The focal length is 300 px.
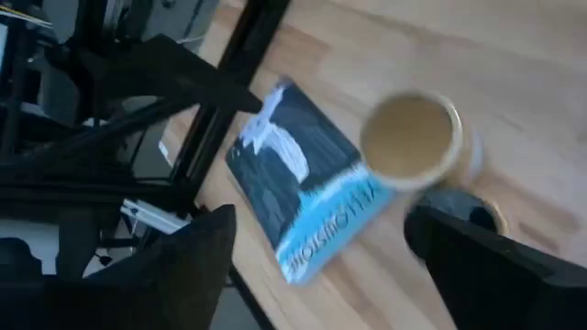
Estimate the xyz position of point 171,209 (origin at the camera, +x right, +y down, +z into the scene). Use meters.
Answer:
(-0.206, 0.069, 0.477)

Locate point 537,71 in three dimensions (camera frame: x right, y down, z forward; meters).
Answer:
(0.181, -0.072, 0.223)

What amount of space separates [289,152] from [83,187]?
0.271 meters

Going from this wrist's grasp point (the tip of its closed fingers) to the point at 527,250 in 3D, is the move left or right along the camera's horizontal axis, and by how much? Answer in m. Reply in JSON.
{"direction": "right", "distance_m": 0.043}

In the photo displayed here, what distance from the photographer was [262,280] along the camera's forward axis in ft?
1.227

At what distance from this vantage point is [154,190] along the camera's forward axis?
1.491 ft

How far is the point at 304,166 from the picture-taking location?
0.347 metres

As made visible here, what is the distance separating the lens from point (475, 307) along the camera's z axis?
7.5cm

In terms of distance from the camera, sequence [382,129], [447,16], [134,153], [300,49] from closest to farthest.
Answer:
[382,129]
[447,16]
[300,49]
[134,153]

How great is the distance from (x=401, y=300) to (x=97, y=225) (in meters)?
1.618

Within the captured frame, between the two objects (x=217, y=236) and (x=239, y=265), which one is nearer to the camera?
(x=217, y=236)

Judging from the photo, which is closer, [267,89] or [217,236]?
[217,236]

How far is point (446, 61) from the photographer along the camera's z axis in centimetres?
26.8

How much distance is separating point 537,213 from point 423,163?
0.121m

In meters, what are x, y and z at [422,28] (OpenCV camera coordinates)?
(0.119, -0.134, 0.287)

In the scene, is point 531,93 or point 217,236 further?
point 531,93

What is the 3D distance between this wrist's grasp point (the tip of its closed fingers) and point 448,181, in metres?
0.086

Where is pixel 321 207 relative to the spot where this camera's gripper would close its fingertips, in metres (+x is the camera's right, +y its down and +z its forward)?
(0.013, 0.025, 0.212)

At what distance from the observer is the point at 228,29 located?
0.508 metres

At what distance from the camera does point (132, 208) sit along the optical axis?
0.426 metres

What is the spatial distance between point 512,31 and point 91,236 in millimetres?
1695

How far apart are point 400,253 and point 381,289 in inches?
1.54

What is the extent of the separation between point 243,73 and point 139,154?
8.302ft

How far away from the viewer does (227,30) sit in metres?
0.510

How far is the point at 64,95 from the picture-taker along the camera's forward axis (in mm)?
145

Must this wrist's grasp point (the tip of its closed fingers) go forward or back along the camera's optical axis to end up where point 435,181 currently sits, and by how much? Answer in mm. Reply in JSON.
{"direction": "forward", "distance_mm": 46}

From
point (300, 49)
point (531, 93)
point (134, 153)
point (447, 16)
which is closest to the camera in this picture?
point (531, 93)
